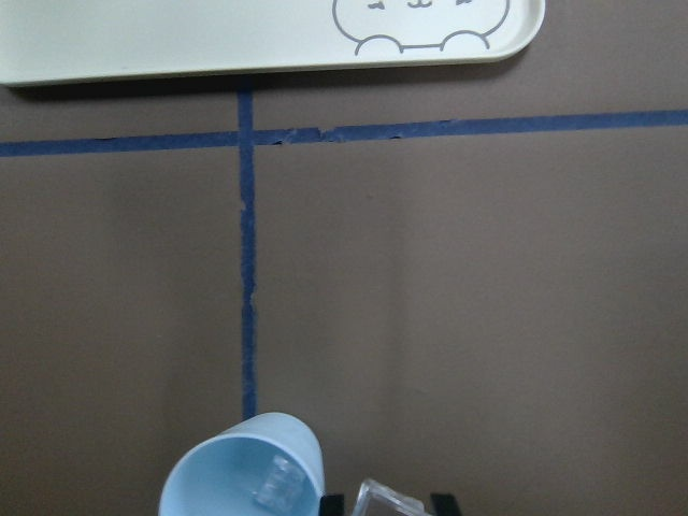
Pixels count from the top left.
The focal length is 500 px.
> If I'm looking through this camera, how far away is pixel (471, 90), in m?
Pixel (471, 90) sits about 0.316 meters away.
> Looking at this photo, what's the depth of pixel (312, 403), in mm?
309 millimeters, roughly.
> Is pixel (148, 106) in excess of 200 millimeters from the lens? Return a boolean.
true
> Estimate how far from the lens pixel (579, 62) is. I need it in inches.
Close to 12.3 inches.
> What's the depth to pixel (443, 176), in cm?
Somewhere near 31.3 centimeters.
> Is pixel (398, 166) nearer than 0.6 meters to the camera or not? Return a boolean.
true
